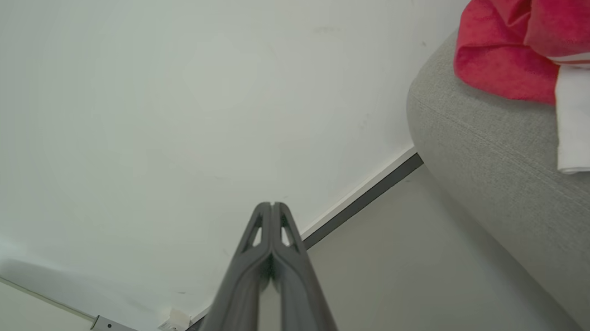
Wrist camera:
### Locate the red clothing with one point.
[521, 33]

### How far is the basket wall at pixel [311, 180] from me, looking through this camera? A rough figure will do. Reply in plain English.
I don't see any basket wall in this image.

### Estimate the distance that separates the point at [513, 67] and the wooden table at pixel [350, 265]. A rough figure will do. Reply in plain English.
I can't tell, because I don't see any wooden table.

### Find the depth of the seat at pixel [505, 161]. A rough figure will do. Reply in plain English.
Looks like 246 millimeters.

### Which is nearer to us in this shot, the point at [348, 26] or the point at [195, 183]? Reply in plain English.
The point at [348, 26] is the nearer one.

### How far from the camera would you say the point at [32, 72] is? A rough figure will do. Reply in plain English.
Roughly 545 millimeters.

